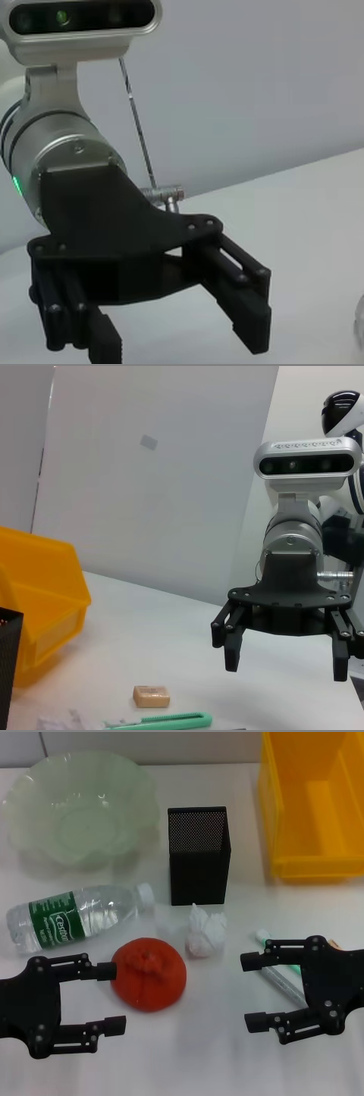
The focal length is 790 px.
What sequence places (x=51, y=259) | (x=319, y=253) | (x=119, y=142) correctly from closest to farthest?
(x=51, y=259) < (x=319, y=253) < (x=119, y=142)

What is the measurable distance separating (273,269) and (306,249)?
0.131 feet

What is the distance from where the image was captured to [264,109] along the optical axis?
88.0 centimetres

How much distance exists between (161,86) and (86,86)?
0.266 ft

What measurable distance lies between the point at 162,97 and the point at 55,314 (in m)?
0.546

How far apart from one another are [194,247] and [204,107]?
50.7 cm

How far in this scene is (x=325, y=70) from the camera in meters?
0.877

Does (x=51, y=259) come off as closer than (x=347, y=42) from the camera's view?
Yes

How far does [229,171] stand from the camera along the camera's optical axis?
89.4 centimetres

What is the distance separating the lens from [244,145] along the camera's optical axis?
0.889m

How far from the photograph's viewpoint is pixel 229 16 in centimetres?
84.7

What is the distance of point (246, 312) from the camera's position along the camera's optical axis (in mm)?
353

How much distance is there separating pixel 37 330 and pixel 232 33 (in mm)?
393

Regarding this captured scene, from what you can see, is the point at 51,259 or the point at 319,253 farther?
the point at 319,253

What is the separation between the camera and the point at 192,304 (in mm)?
619

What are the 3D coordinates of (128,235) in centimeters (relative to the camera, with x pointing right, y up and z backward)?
(-2.5, -2.5, -36.9)

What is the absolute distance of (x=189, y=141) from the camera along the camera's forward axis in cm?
88.0

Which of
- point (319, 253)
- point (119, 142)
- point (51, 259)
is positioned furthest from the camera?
point (119, 142)

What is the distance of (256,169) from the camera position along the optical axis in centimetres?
89.7

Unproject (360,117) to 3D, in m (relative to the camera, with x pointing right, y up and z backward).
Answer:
(0.194, 0.070, -0.896)

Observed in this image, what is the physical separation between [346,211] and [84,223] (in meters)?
0.402

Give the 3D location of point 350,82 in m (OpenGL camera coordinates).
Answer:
(0.181, 0.108, -0.884)
